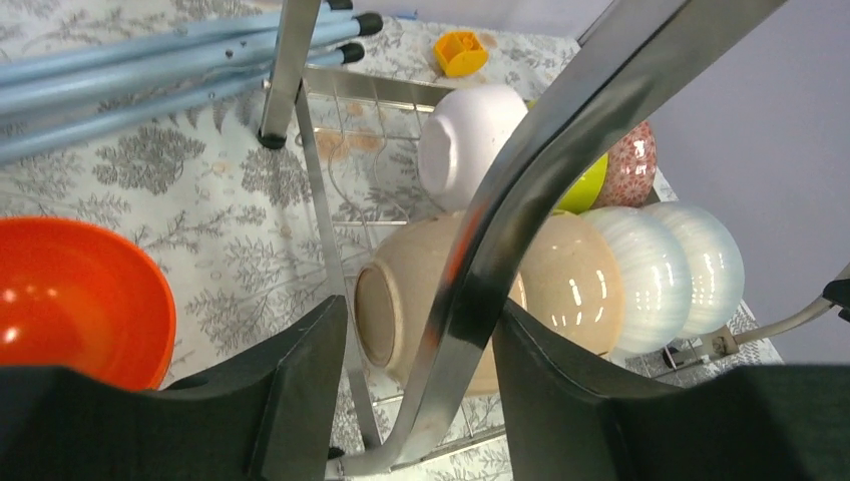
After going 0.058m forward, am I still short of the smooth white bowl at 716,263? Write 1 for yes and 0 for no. 1
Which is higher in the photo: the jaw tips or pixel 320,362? The jaw tips.
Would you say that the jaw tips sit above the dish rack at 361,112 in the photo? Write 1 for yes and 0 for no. 0.
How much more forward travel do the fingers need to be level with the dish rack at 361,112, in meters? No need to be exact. 0.29m.
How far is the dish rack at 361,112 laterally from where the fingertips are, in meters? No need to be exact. Left 0.06m.
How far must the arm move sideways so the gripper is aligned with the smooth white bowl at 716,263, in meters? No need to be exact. Right 0.21m.
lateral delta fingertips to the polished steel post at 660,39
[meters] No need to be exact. Right 0.04m.
